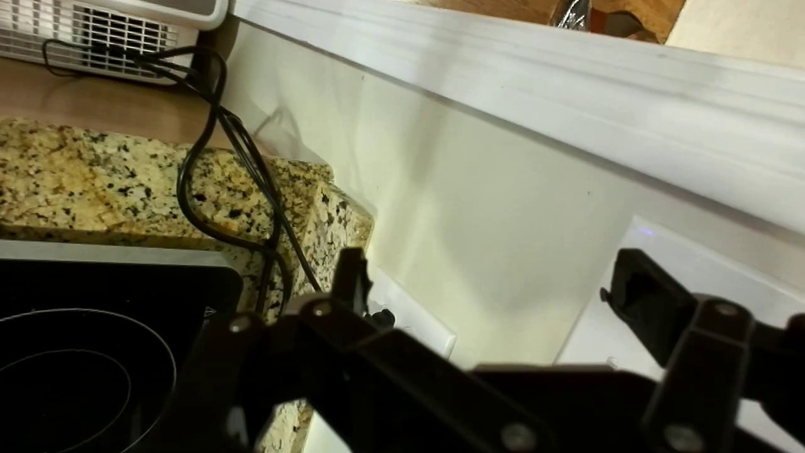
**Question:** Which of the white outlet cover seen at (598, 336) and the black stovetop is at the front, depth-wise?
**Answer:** the white outlet cover

